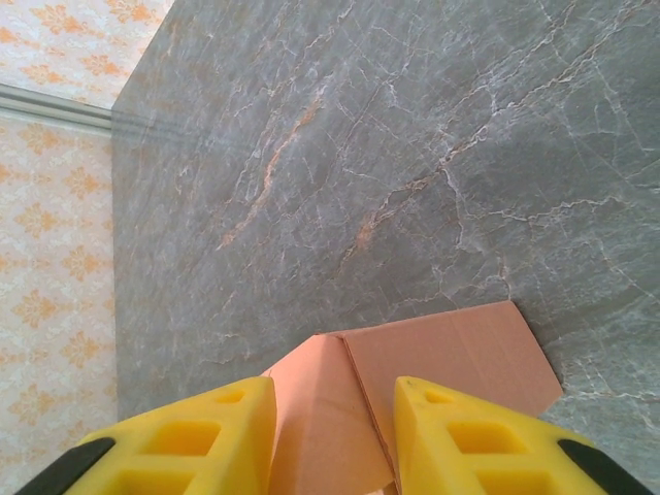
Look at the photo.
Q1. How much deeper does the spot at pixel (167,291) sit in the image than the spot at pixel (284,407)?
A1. Around 0.362 m.

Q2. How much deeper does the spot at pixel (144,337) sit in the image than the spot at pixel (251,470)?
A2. Around 0.447 m.

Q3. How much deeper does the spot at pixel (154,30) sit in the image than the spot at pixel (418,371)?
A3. Around 0.418 m.

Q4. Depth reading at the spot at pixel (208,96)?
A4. Around 0.396 m.

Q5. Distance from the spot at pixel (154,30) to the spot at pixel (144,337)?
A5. Around 0.406 m.

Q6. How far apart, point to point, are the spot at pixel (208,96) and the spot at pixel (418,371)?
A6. Around 0.367 m.

